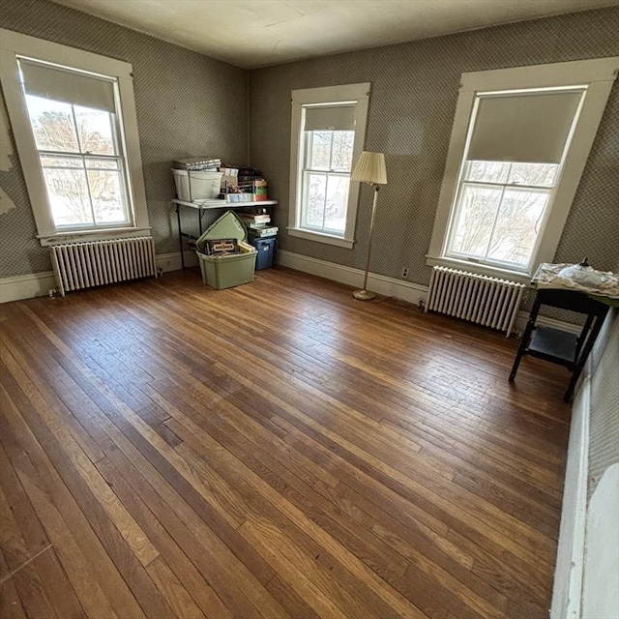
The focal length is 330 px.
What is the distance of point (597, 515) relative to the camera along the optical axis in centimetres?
114

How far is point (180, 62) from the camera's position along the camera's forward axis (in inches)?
150

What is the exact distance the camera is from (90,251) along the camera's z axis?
3.53m

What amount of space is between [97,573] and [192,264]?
155 inches

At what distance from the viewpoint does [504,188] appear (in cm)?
310

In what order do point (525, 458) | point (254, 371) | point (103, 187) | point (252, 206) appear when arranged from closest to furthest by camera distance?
point (525, 458) → point (254, 371) → point (103, 187) → point (252, 206)

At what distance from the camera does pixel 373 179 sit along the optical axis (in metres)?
3.36

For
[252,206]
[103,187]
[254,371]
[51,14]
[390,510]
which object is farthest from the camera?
[252,206]

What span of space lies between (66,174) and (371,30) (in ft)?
10.8

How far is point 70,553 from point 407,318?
304cm

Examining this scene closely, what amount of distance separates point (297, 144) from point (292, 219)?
942 mm

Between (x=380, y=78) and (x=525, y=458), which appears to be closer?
(x=525, y=458)

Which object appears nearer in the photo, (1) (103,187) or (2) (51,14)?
(2) (51,14)

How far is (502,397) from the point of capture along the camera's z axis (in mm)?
2297

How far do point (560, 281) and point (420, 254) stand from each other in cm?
168

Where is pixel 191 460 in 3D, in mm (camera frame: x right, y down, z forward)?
(-586, 755, 1661)

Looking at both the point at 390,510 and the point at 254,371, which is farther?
the point at 254,371

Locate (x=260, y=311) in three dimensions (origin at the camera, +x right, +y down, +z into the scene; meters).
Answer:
(-0.50, 0.02, 3.41)

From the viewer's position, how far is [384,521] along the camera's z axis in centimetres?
142

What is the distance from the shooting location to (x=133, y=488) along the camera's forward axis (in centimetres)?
150

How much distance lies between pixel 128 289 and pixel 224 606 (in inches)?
135

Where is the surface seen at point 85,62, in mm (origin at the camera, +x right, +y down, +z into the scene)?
(-2130, -2351, 3168)

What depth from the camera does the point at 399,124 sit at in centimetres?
349
